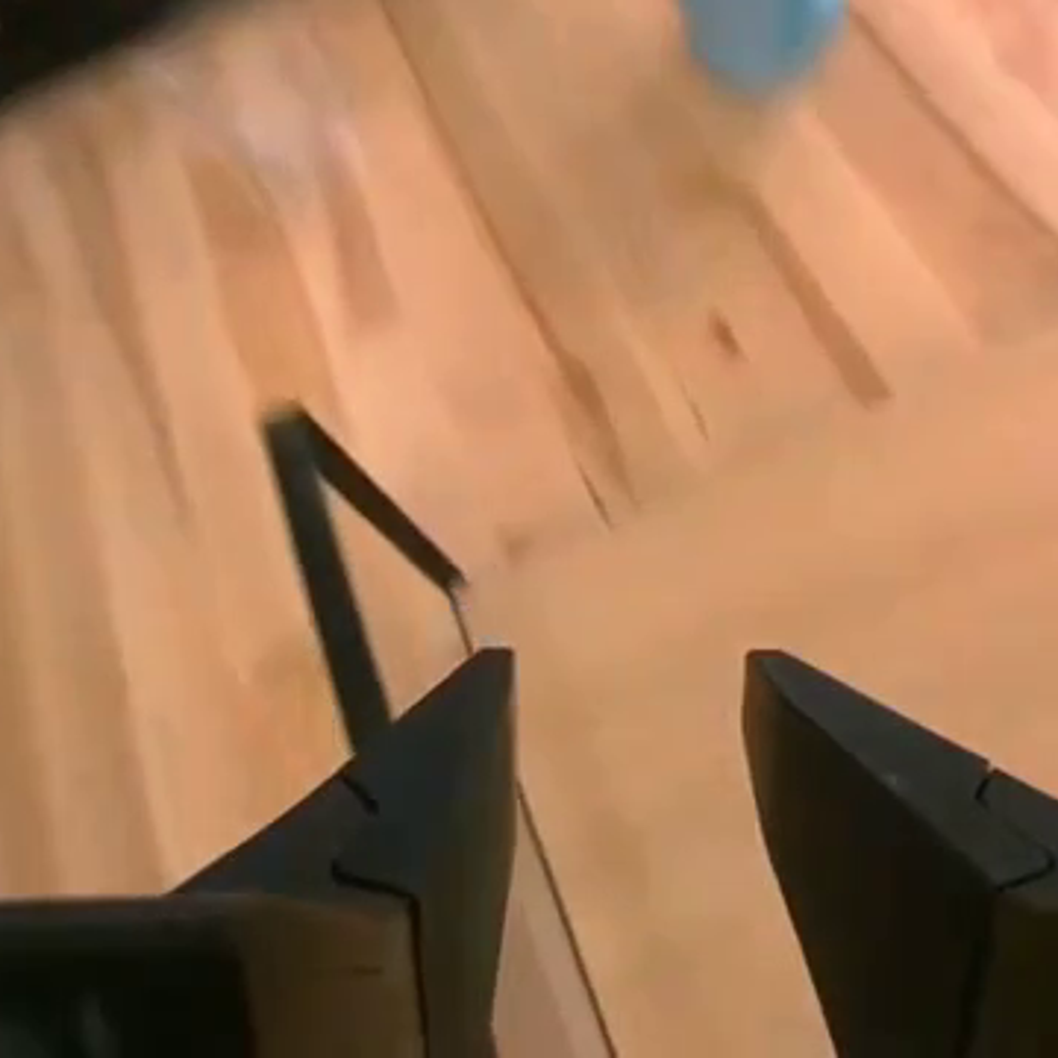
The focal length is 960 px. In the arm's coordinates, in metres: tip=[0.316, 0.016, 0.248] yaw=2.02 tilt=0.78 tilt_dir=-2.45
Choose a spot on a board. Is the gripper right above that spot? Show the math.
Board: pixel (1038, 530)
Spot straight below the gripper: (757, 851)
Gap right in the picture ≈ 0.104 m
Gap up in the picture ≈ 0.100 m
Picture right, in the arm's axes = (cos(yaw), sin(yaw)) = (cos(2.02), sin(2.02)) = (-0.434, 0.901)
Picture up, in the arm's axes = (-sin(yaw), cos(yaw)) = (-0.901, -0.434)
Move = gap right · picture right + gap up · picture up = 0.104 · (-0.434, 0.901) + 0.100 · (-0.901, -0.434) = (-0.135, 0.050) m
Target = tip + move = (0.316, 0.016) + (-0.135, 0.050) = (0.181, 0.066) m
Length of the move = √((-0.135)² + 0.050²) = 0.144 m
Lined up (within 0.02 m)? 0.144 ≥ 0.02, so no
